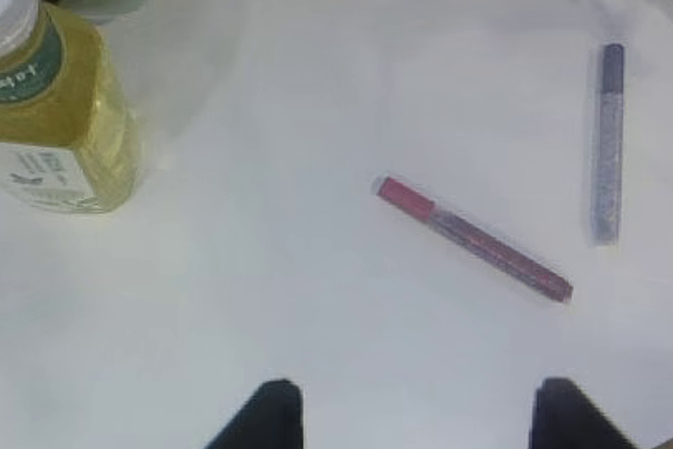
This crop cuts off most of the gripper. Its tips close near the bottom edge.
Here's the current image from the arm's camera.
Q1. the depth at the bottle?
A1. 30.7 cm

Q2. Shift the hand to face the bottle: how much over and up or down?
A2. 14.4 cm to the left, 0.5 cm up

